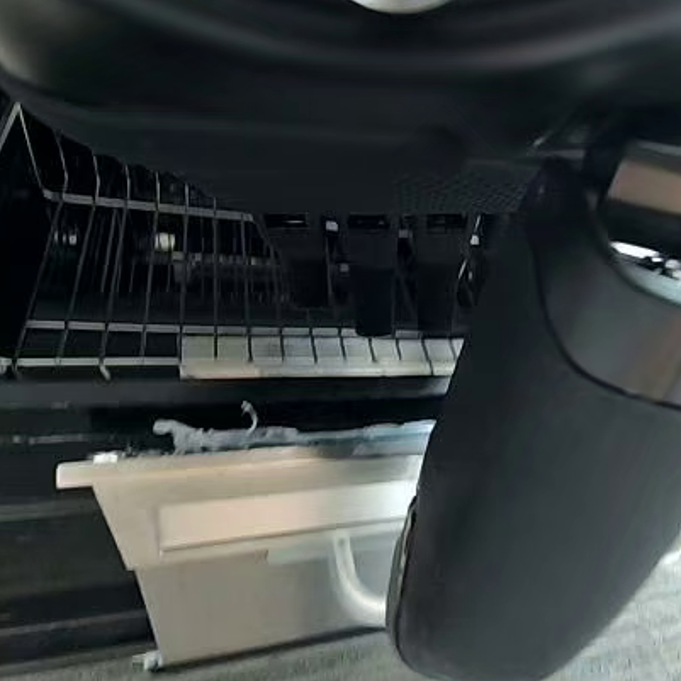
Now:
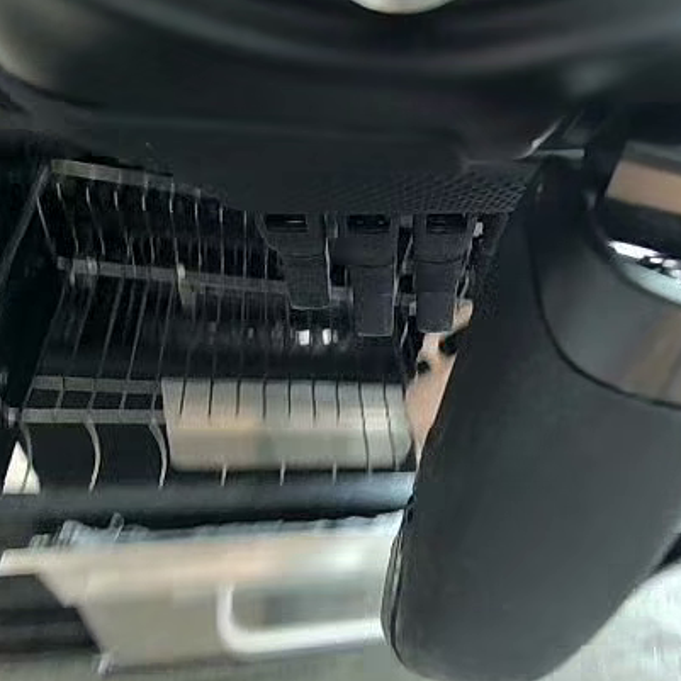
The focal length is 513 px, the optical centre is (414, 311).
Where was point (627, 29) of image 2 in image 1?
on the gripper
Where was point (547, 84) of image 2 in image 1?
on the gripper
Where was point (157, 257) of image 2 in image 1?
[158, 184]
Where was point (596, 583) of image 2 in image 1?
on the gripper
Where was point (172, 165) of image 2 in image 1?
on the gripper
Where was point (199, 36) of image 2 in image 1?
on the gripper
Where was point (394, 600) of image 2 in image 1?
on the gripper
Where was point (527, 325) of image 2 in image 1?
on the gripper
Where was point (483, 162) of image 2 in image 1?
on the gripper
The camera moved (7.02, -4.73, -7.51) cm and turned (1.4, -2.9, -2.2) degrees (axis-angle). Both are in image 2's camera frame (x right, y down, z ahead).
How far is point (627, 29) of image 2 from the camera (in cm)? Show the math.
In image 1: it moves with the camera, so can't triangulate
Depth ≈ 4.6 cm
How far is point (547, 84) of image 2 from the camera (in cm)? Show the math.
In image 1: it moves with the camera, so can't triangulate
Depth ≈ 5.2 cm
